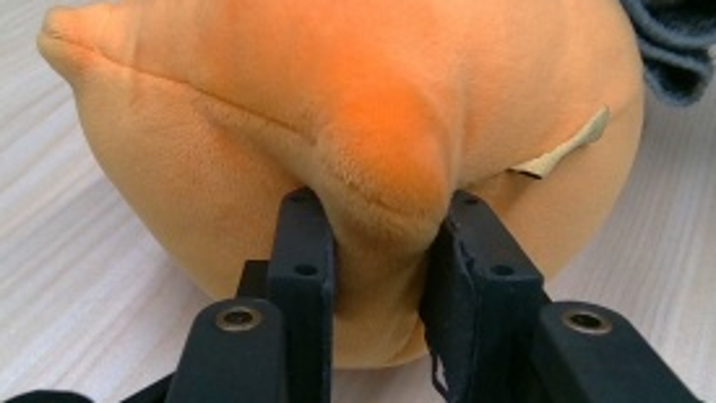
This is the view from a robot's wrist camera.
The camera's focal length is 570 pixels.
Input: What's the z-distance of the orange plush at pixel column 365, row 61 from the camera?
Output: I'd say 8.8 cm.
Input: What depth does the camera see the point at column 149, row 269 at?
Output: Depth: 17.4 cm.
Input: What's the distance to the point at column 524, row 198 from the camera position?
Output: Somewhere near 11.0 cm.
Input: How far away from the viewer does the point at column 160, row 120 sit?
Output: Approximately 10.1 cm.
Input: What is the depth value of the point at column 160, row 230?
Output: 12.2 cm or so.
